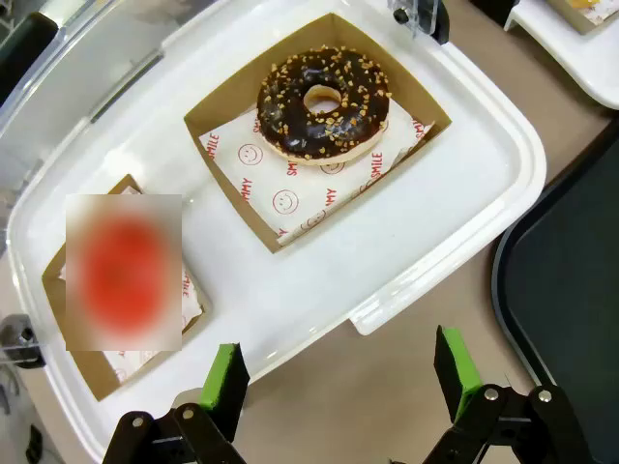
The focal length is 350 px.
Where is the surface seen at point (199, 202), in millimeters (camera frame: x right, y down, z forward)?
(-86, -27, 265)

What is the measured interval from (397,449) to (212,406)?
182 mm

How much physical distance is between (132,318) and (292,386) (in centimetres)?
13.0

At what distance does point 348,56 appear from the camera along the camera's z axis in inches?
8.85

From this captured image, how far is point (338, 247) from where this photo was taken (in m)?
0.24

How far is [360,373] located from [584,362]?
175 mm

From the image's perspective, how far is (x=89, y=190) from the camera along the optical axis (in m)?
0.29

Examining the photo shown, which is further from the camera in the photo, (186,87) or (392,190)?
(186,87)

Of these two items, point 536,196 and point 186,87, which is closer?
point 536,196

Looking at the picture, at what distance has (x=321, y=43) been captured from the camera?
243mm

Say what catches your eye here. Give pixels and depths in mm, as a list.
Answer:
- chocolate donut (324, 101): 240 mm
- white tray (464, 193): 223 mm

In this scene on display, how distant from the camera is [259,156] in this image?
25.2 centimetres

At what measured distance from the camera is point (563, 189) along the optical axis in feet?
0.69

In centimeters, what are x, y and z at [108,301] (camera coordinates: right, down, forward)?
(-15.4, 4.9, 23.6)

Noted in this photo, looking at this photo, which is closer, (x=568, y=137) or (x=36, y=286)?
(x=568, y=137)

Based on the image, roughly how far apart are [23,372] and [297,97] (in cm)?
43.0

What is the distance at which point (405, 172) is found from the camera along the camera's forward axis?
234mm

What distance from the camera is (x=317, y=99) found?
0.780ft
